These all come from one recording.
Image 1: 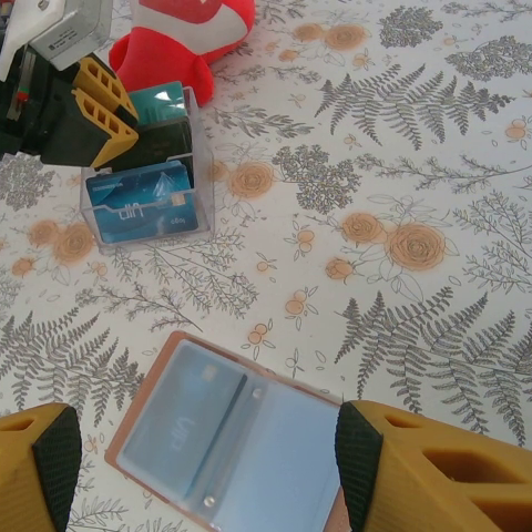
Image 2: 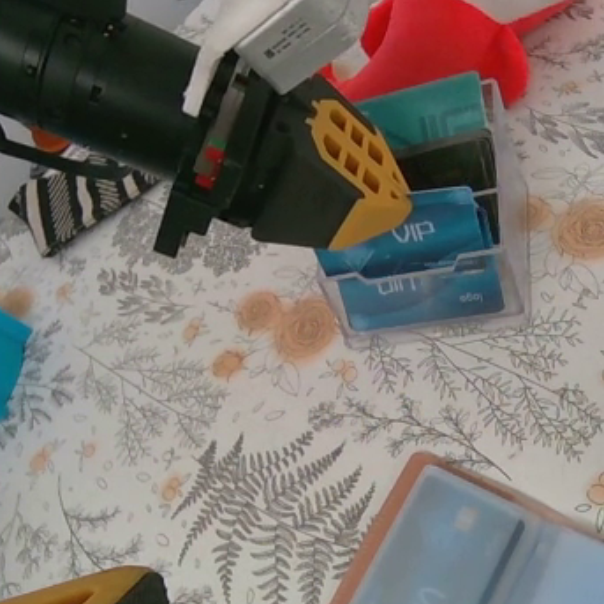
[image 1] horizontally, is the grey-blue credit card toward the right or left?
left
